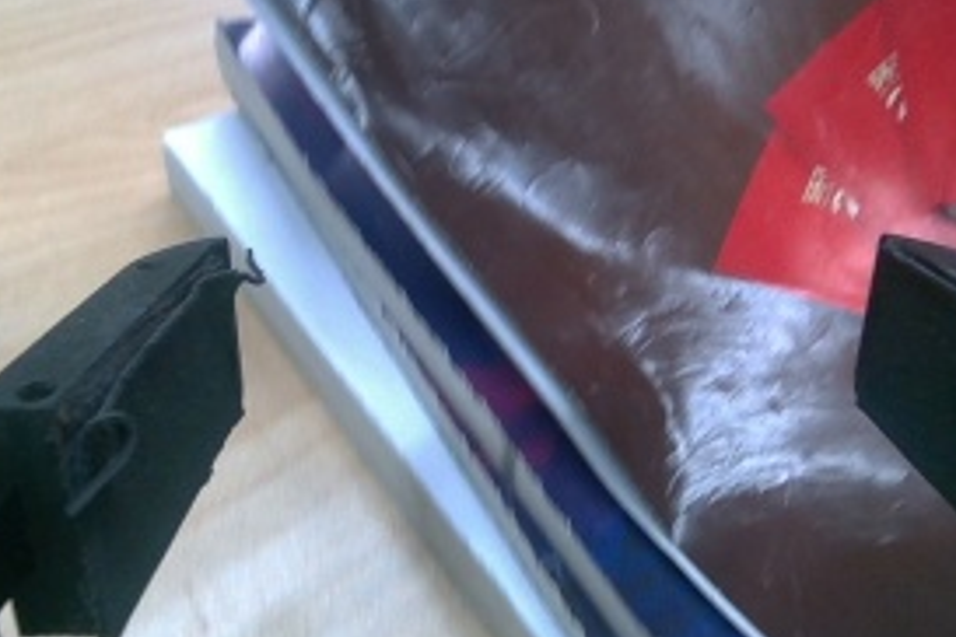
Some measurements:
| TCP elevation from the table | 73 millimeters. |
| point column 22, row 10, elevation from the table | 0 millimeters. |
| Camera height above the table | 162 millimeters. |
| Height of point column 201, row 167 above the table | 22 millimeters. |
